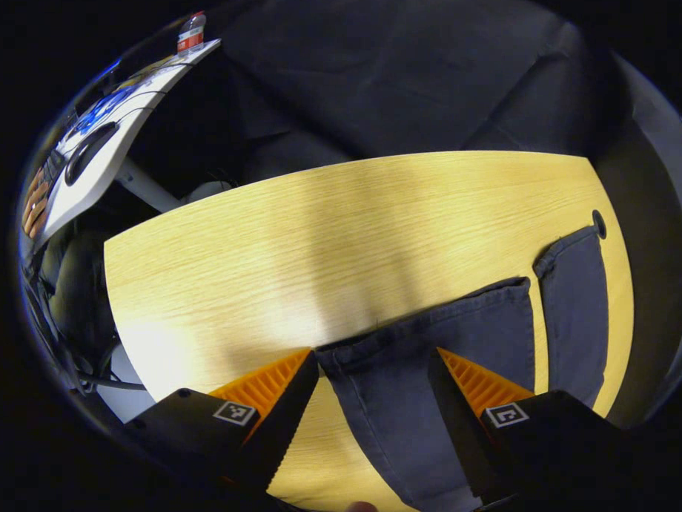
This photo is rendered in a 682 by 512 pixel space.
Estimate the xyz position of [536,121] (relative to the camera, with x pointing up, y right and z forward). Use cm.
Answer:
(37.7, 43.6, 32.6)

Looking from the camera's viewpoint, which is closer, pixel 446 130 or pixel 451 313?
pixel 451 313

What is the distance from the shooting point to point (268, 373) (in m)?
0.111

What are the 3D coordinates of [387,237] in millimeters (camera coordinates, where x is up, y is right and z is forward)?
(16, 33, 168)

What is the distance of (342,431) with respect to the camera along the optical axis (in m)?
0.140

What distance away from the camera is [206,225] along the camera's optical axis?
15.5 centimetres

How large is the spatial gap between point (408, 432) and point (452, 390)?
10.1cm

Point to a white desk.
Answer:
(109, 166)

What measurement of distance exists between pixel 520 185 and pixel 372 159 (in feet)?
0.563

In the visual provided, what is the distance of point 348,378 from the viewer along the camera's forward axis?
5.73 inches

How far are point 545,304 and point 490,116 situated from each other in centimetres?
53.6

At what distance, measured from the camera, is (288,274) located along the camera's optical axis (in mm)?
155

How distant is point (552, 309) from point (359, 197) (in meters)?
0.231

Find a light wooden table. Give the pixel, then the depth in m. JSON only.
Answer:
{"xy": [323, 234], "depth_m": 0.163}

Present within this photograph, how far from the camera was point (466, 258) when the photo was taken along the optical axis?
17.2 centimetres

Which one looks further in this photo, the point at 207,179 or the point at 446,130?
the point at 207,179

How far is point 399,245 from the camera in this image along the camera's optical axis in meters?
0.168

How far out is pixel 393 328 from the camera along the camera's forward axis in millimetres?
151

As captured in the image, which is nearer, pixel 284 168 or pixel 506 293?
pixel 506 293
